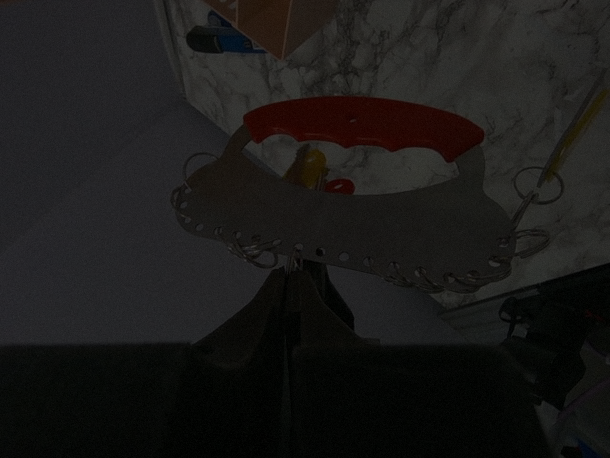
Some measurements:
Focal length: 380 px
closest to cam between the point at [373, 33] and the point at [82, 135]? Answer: The point at [373, 33] is closer to the camera.
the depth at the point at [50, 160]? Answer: Around 66.1 centimetres.
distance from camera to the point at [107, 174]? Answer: Its depth is about 77.9 centimetres.
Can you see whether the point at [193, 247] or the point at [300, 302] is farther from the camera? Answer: The point at [193, 247], it's more distant.
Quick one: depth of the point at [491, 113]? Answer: Close to 38.1 centimetres.
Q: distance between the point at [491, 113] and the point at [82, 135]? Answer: My estimate is 67.8 centimetres.
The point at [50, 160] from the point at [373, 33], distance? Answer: Just about 59.7 centimetres.
